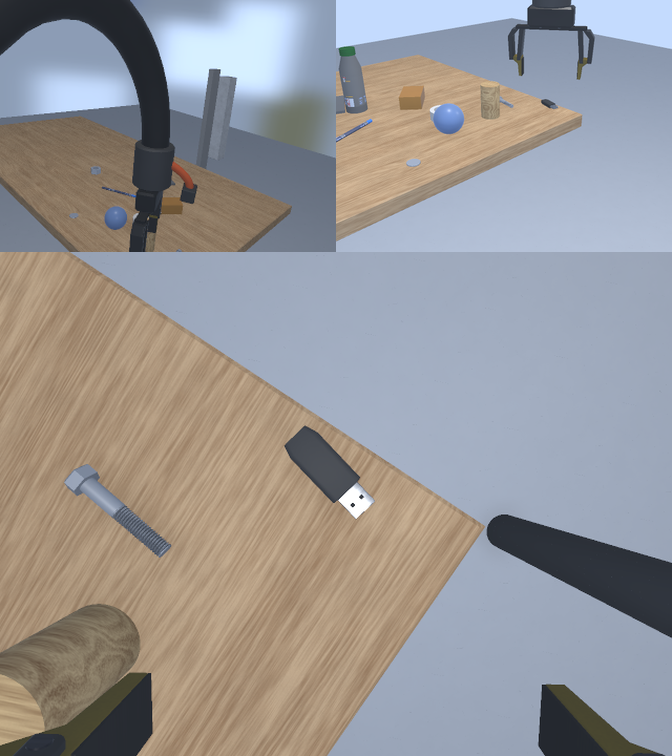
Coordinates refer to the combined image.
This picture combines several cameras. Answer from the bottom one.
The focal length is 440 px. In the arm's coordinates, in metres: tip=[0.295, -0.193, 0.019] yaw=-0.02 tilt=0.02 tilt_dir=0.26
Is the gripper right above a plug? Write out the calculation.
Plug: at (328, 470)
Going straight down, the gripper lands at: (342, 605)
Gap right in the picture ≈ -0.007 m
Gap up in the picture ≈ 0.063 m
Picture right, in the arm's axes = (cos(yaw), sin(yaw)) = (cos(-0.02), sin(-0.02)) = (1.000, -0.020)
Picture up, in the arm's axes = (-sin(yaw), cos(yaw)) = (0.020, 1.000)
Move = gap right × picture right + gap up × picture up = -0.007 × (1.000, -0.020) + 0.063 × (0.020, 1.000) = (-0.006, 0.063) m
New position = tip + move = (0.295, -0.193) + (-0.006, 0.063) = (0.289, -0.130) m
Distance to move = √((-0.006)² + 0.063²) = 0.063 m
Lined up (within 0.02 m)? 0.063 ≥ 0.02, so no
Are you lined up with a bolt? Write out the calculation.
Bolt: at (114, 507)
Going straight down, the gripper lands at: (342, 605)
Gap right in the picture ≈ -0.101 m
Gap up in the picture ≈ 0.045 m
Picture right, in the arm's axes = (cos(yaw), sin(yaw)) = (cos(-0.02), sin(-0.02)) = (1.000, -0.020)
Picture up, in the arm's axes = (-sin(yaw), cos(yaw)) = (0.020, 1.000)
Move = gap right × picture right + gap up × picture up = -0.101 × (1.000, -0.020) + 0.045 × (0.020, 1.000) = (-0.100, 0.047) m
New position = tip + move = (0.295, -0.193) + (-0.100, 0.047) = (0.195, -0.146) m
Distance to move = √((-0.100)² + 0.047²) = 0.110 m
Lined up (within 0.02 m)? 0.110 ≥ 0.02, so no
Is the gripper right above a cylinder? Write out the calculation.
Cylinder: at (64, 669)
Going straight down, the gripper lands at: (342, 605)
Gap right in the picture ≈ -0.099 m
Gap up in the picture ≈ -0.009 m
Picture right, in the arm's axes = (cos(yaw), sin(yaw)) = (cos(-0.02), sin(-0.02)) = (1.000, -0.020)
Picture up, in the arm's axes = (-sin(yaw), cos(yaw)) = (0.020, 1.000)
Move = gap right × picture right + gap up × picture up = -0.099 × (1.000, -0.020) + (-0.009) × (0.020, 1.000) = (-0.099, -0.007) m
New position = tip + move = (0.295, -0.193) + (-0.099, -0.007) = (0.196, -0.200) m
Distance to move = √((-0.099)² + (-0.007)²) = 0.099 m
Lined up (within 0.02 m)? 0.099 ≥ 0.02, so no
